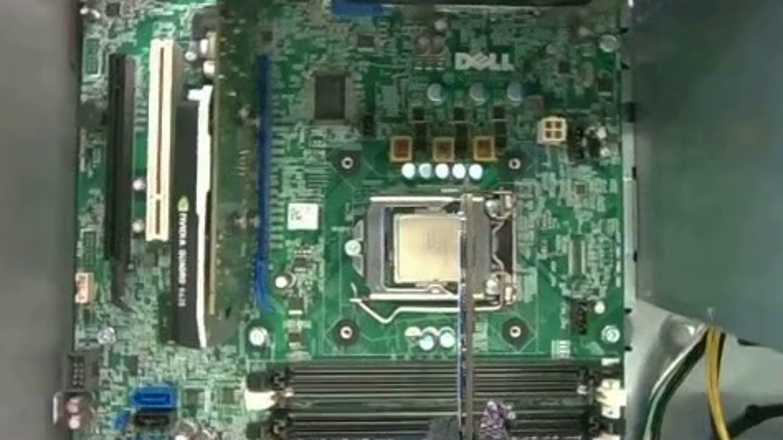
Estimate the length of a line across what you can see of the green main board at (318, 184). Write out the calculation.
Physical size ≈ 24.2 cm
Edges: (78, 189), (620, 179)
Apparent size = √((620 - 78)² + (189 - 179)²) = 542 px
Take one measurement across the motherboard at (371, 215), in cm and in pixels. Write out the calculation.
Physical size ≈ 24.3 cm
Edges: (76, 215), (621, 215)
Apparent size = 621 - 76 = 545 px
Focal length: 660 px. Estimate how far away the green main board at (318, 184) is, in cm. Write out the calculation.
Distance = focal length × physical size / apparent size = 660 × 24.2 / 542 = 29.5 cm
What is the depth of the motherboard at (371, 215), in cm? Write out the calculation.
Distance = focal length × physical size / apparent size = 660 × 24.3 / 545 = 29.4 cm
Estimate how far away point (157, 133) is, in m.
0.275
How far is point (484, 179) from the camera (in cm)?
29.4
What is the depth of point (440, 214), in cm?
28.8
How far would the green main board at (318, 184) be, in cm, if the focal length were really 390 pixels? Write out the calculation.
Distance = focal length × physical size / apparent size = 390 × 24.2 / 542 = 17.4 cm
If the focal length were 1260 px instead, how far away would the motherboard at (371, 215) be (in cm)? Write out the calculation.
Distance = focal length × physical size / apparent size = 1260 × 24.3 / 545 = 56.2 cm
